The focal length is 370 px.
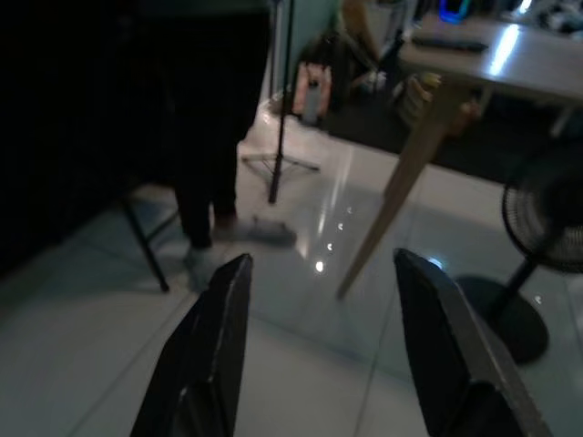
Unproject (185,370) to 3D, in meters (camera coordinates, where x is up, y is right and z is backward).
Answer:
(-0.029, -0.021, -0.070)

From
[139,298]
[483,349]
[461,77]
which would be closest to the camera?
[483,349]

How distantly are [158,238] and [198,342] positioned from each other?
1158 millimetres

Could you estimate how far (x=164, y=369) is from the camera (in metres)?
0.073

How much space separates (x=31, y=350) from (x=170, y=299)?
31.5 centimetres

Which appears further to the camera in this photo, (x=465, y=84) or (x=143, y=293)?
(x=143, y=293)

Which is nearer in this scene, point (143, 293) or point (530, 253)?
point (530, 253)

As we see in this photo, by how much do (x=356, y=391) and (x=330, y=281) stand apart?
12.86 inches

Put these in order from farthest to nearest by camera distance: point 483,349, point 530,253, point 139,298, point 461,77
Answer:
1. point 139,298
2. point 530,253
3. point 461,77
4. point 483,349

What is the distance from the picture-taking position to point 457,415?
7.2 cm

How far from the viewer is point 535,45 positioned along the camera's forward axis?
2.758 feet

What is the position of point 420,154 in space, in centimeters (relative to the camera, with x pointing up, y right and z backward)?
(14.3, 27.4, -81.2)

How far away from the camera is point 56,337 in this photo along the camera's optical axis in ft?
2.831

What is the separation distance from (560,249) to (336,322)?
547 mm

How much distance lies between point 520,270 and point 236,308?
3.498 feet

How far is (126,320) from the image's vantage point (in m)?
0.915

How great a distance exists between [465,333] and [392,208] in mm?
835

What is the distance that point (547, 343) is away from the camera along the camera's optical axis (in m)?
1.002

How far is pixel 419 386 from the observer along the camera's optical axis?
0.087 m

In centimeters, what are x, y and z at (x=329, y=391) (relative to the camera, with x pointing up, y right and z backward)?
(-38.9, 7.8, -84.2)

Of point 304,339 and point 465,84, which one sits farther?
point 304,339

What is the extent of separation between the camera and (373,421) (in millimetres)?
804

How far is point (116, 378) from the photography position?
81.1 centimetres
